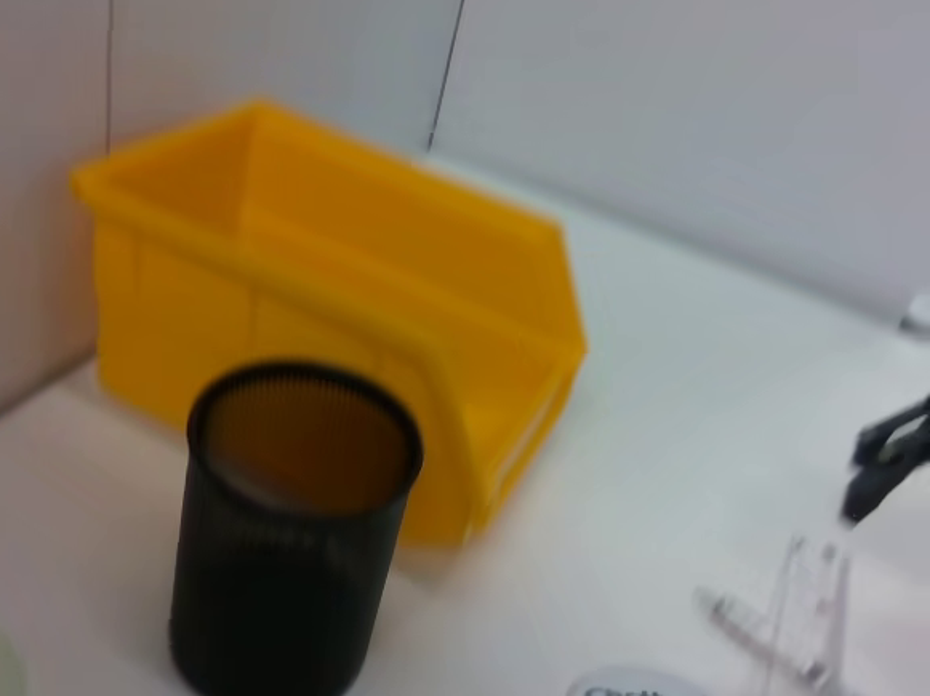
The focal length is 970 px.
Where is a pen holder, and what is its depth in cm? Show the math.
Pixel: (300, 552)
Edge pixels: (182, 522), (395, 541)
Apparent size = sqrt((395 - 182)**2 + (541 - 522)**2) = 214 px
Actual size ~ 7.4 cm
Depth = focal length * actual size / apparent size = 970 * 7.4 / 214 = 33.5 cm
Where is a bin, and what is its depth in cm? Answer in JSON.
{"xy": [336, 250], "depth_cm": 53.1}
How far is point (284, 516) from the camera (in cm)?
30.6
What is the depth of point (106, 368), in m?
0.484
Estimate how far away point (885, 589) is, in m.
0.491
